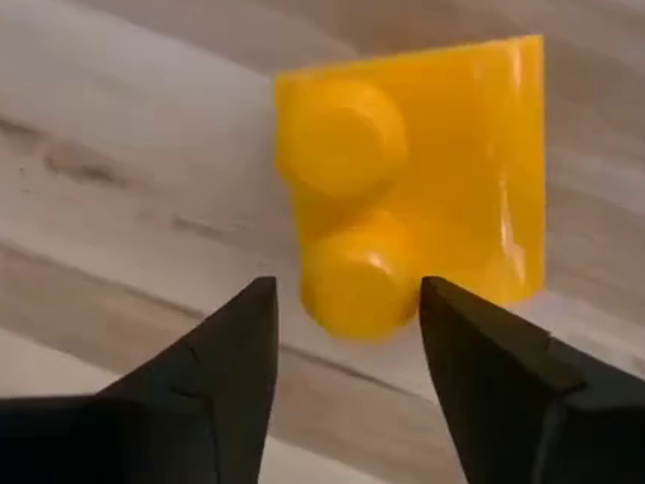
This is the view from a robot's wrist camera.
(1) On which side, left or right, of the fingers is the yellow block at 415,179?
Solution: right
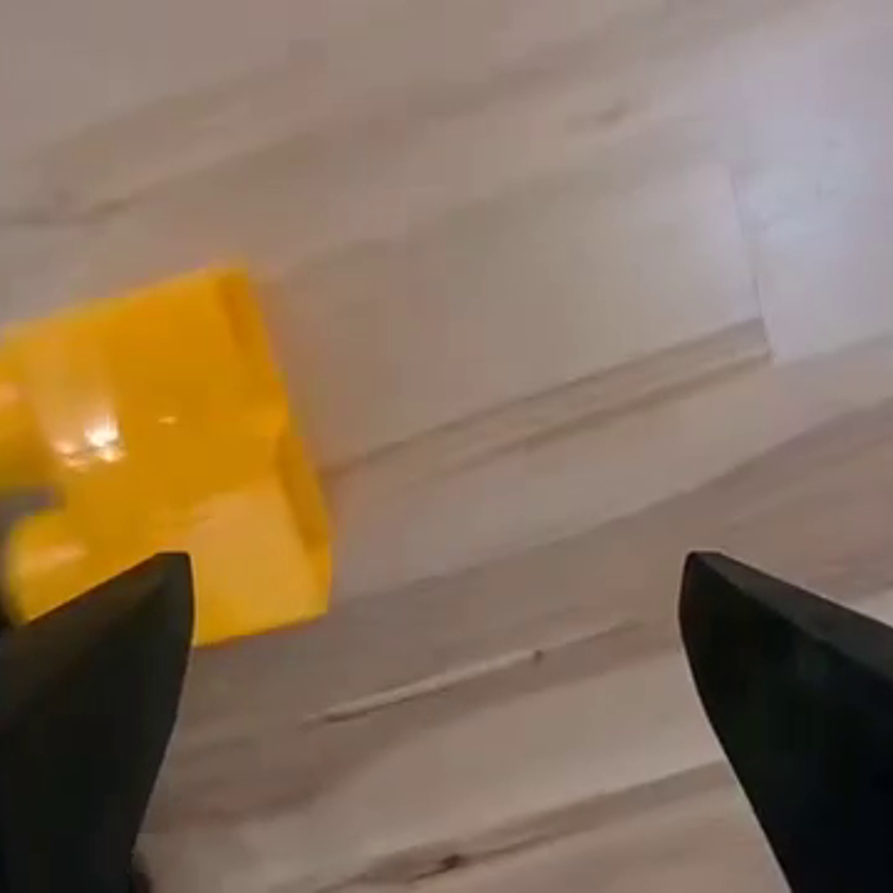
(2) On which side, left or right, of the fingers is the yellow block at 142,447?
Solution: left
